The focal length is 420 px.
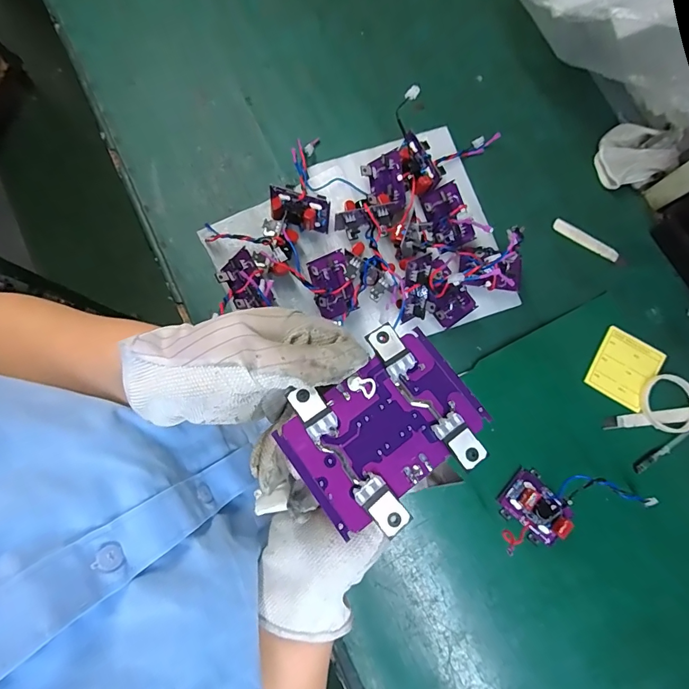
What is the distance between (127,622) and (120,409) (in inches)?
4.34

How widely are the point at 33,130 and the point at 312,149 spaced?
1.569 m

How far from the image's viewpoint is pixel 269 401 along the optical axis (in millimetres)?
245

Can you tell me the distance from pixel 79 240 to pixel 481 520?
1806 millimetres

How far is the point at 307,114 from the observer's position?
75.9 cm

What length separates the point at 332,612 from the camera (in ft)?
0.831

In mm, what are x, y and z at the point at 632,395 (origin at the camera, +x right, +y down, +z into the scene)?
(460, 81, 658)

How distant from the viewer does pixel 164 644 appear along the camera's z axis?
195 mm

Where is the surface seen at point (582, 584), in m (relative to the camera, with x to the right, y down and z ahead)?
(0.346, 0.349, 0.604)

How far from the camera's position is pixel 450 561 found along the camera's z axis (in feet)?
2.030

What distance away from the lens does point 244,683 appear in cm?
22.0

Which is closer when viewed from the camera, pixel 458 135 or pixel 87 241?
pixel 458 135

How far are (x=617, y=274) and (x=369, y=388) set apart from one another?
2.205 feet

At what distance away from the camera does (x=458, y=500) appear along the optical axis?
2.054ft

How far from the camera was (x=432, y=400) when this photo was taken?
222 millimetres

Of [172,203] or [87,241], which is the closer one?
[172,203]

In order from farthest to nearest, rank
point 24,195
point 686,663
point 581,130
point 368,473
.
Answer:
point 24,195
point 581,130
point 686,663
point 368,473

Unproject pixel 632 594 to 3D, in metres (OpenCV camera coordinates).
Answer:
(0.409, 0.355, 0.589)

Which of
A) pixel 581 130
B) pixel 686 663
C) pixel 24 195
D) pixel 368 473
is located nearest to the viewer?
pixel 368 473

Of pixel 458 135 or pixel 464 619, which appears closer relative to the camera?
pixel 464 619

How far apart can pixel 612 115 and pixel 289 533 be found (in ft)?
2.872

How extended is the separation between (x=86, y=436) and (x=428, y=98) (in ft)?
2.594

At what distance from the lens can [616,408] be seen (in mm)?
656
